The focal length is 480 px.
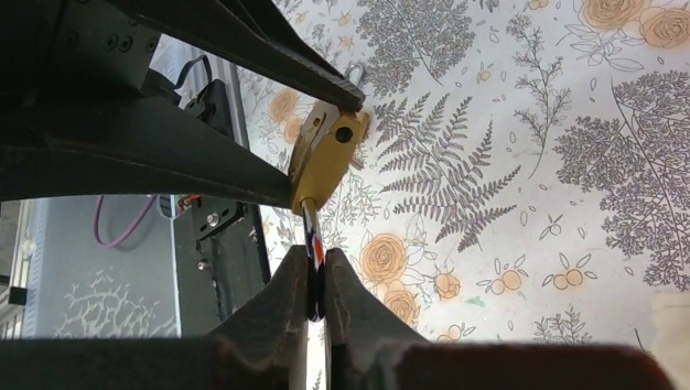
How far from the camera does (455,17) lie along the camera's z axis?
40.2 cm

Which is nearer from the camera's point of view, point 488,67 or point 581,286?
point 581,286

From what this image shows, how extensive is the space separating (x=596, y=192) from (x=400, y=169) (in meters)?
0.143

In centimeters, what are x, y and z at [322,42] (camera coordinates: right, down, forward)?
(-2.4, -15.9, 49.5)

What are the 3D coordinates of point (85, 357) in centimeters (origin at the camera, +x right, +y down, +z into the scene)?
(-1.8, 1.1, 3.2)

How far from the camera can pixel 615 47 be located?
1.040 feet

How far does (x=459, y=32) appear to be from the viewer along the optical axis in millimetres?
395

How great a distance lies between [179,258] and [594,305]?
40.6 cm

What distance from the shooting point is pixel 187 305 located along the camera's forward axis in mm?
487

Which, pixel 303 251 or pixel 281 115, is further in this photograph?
pixel 281 115

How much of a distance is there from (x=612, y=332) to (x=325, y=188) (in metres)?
0.208

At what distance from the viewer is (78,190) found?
0.132m

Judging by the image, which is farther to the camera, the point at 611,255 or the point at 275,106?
the point at 275,106

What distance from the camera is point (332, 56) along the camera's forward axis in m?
0.479

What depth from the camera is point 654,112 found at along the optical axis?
0.292 metres

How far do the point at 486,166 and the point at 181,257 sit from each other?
343 millimetres

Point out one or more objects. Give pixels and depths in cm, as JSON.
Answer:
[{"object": "lock", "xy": [331, 153], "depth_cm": 14.9}, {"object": "thin shackle", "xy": [313, 241], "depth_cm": 13.7}]

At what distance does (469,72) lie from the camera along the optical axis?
1.237 feet
